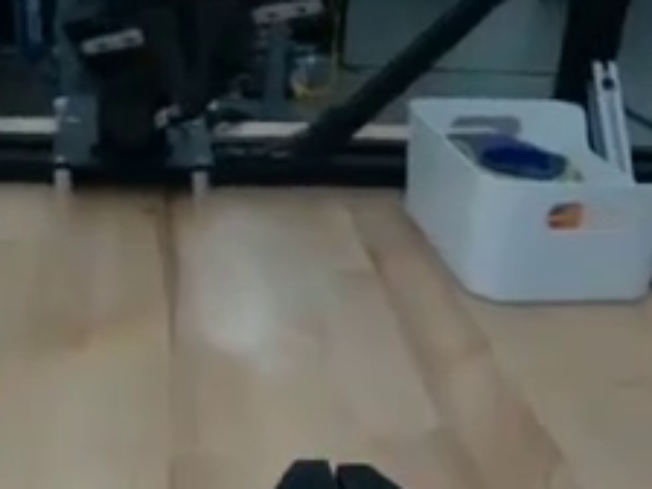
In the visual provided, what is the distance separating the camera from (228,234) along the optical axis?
0.679 meters

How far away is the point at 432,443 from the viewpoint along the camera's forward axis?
1.488 feet

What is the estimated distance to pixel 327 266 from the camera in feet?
2.090

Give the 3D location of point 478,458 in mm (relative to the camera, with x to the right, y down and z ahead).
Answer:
(72, 102, 446)

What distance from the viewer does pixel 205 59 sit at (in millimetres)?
639

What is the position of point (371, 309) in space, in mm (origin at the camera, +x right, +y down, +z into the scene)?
(26, 41, 581)

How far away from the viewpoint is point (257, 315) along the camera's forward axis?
564 millimetres

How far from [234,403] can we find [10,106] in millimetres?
3062

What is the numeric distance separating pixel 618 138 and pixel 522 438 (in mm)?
359

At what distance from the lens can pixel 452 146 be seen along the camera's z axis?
0.635 m

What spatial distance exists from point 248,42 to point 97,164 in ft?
0.574

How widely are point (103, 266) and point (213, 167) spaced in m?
0.182

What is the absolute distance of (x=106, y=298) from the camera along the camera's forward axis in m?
0.569

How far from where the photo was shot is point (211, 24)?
0.631 meters

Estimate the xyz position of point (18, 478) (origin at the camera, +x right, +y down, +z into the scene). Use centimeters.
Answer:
(-13.6, 10.3, 39.8)

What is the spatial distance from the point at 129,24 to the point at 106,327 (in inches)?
9.27

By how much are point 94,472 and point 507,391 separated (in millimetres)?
223

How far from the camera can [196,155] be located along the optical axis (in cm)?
75.9
